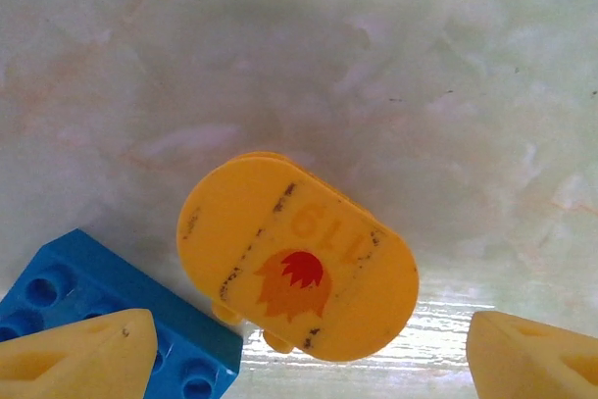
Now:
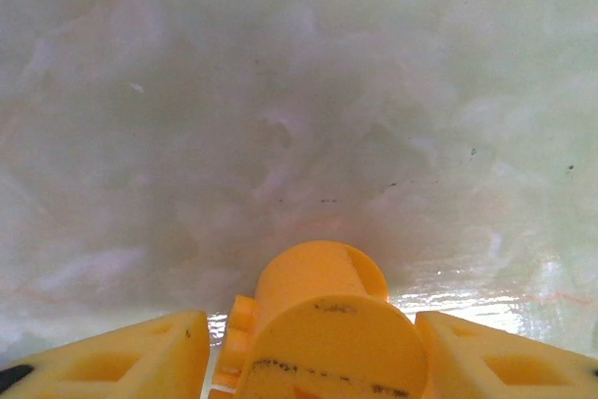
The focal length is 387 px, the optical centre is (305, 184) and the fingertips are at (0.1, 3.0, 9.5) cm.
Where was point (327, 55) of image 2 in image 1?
out of view
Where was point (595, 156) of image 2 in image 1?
out of view
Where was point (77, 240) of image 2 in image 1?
[180, 114]
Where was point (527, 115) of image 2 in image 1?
[561, 43]
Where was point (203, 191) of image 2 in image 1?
[293, 80]
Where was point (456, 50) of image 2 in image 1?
out of view
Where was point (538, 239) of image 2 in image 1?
[566, 153]
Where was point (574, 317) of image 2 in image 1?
[593, 228]
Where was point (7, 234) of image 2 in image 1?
[121, 103]
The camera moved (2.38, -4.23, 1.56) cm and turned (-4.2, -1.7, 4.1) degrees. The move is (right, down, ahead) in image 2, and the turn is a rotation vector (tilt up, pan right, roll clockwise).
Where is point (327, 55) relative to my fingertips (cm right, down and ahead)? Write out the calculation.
Match in image 1: out of view, so can't triangulate
Estimated depth ≈ 9.6 cm
Right of the camera = (x - centre x) × depth / focal length = (327 - 305) × 9.6 / 387 = 0.5 cm
Down from the camera = (y - centre y) × depth / focal length = (55 - 184) × 9.6 / 387 = -3.2 cm
From the fingertips = (right, down, depth) - fingertips = (0.5, -3.2, 9.6) - (0.1, 3.0, 9.5) = (0.4, -6.2, 0.1) cm
Would closing now pinch that exact spot? no
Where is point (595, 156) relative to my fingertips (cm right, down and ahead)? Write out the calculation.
Match in image 1: out of view, so can't triangulate
Estimated depth ≈ 10.6 cm
Right of the camera ≈ 8.1 cm
Down from the camera ≈ -0.8 cm
From the fingertips = (right, down, depth) - fingertips = (8.1, -0.8, 10.6) - (0.1, 3.0, 9.5) = (8.0, -3.8, 1.1) cm
Would closing now pinch that exact spot? no
